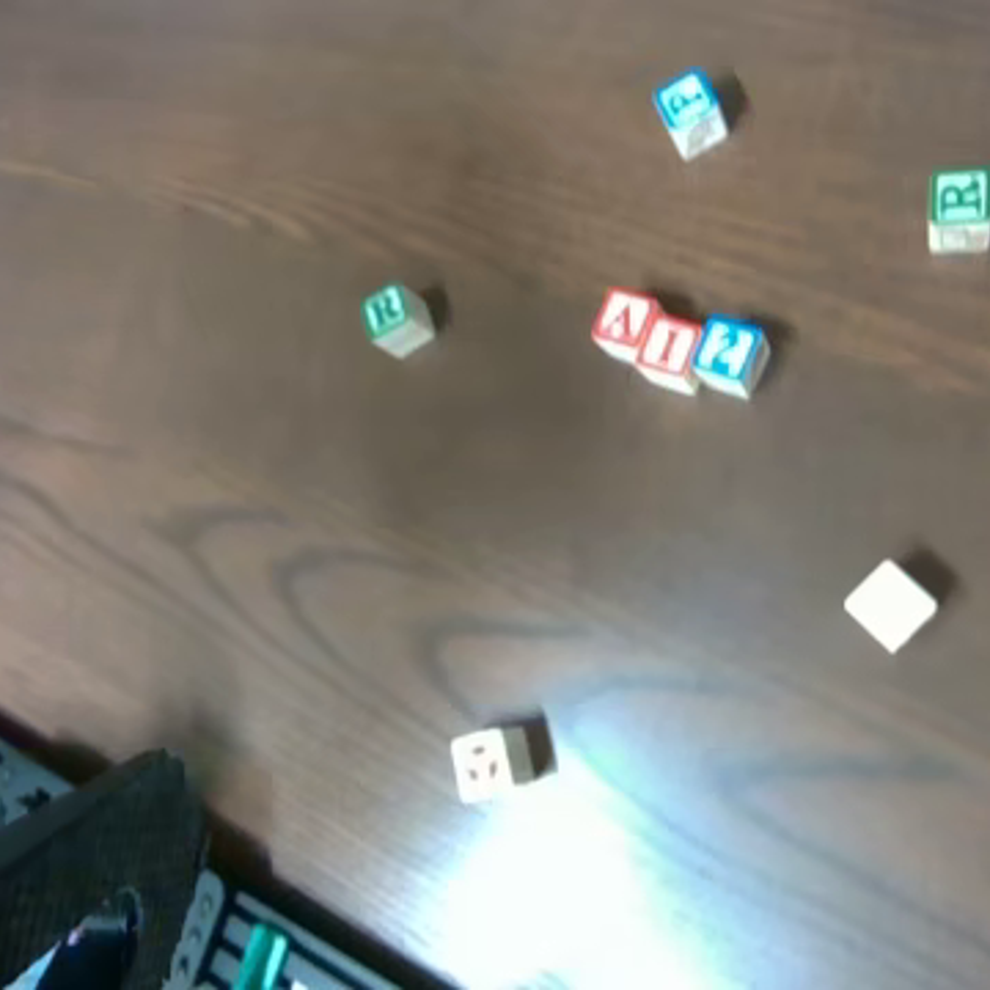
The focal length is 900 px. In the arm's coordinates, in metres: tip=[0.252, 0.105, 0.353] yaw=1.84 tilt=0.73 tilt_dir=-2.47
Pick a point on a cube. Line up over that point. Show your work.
Cube: at (963, 191)
Spot straight below the gripper: (873, 731)
Gap right in the picture ≈ 0.062 m
Gap up in the picture ≈ 0.258 m
Picture right, in the arm's axes = (cos(yaw), sin(yaw)) = (cos(1.84), sin(1.84)) = (-0.266, 0.964)
Picture up, in the arm's axes = (-sin(yaw), cos(yaw)) = (-0.964, -0.266)
Move = gap right × picture right + gap up × picture up = 0.062 × (-0.266, 0.964) + 0.258 × (-0.964, -0.266) = (-0.265, -0.009) m
Target = tip + move = (0.252, 0.105) + (-0.265, -0.009) = (-0.013, 0.096) m
Length of the move = √((-0.265)² + (-0.009)²) = 0.265 m
Lined up to begin with (within 0.02 m)? 0.265 ≥ 0.02, so no
